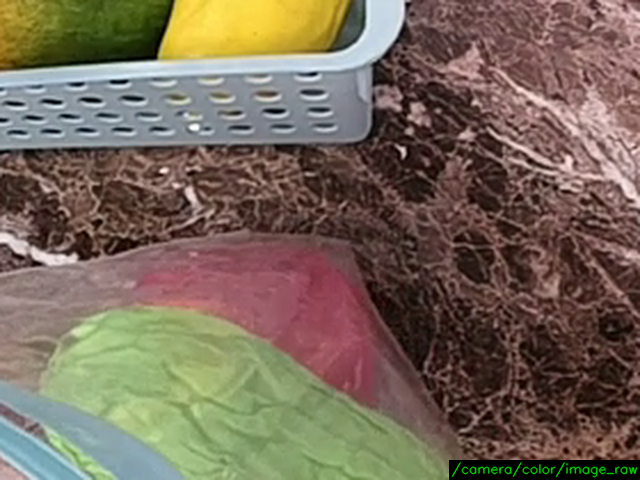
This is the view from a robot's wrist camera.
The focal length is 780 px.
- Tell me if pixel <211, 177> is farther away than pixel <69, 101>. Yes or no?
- yes
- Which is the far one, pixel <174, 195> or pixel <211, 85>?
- pixel <174, 195>
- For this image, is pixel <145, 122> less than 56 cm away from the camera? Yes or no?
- yes
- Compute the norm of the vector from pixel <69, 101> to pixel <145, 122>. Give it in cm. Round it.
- 3 cm
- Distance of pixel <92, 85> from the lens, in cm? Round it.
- 24 cm
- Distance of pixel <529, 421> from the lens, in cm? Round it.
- 26 cm
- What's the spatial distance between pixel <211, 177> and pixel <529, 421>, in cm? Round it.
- 15 cm
